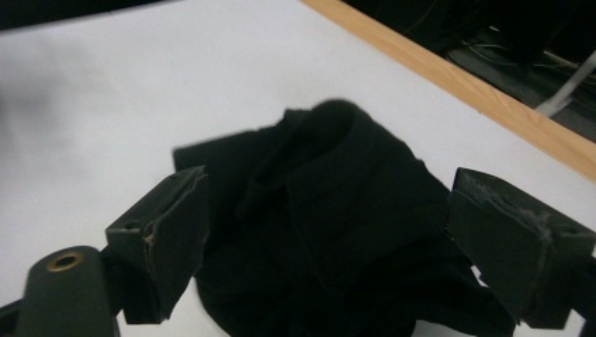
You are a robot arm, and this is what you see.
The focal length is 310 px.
Kindly provide the distance between the cloth at pixel <331, 211> and the surface at <117, 55>. Measure in mm.
Approximately 326 mm.

From the viewpoint of this shot, is the cloth at pixel <331, 211> under 70 mm away? True or false?
False.

What's the distance between the surface at <366, 38> and the surface at <308, 96>? Measure in mm.
Approximately 196 mm.

How far is the surface at <279, 289> located from the surface at <492, 268>? Measure in mm.
Approximately 114 mm.

So how far away from us is the surface at <279, 289> in this picture? Measure in mm.
Approximately 164 mm.

Does the camera see the surface at <325, 55> from a shorter distance than the surface at <308, 96>? True or false?
False.

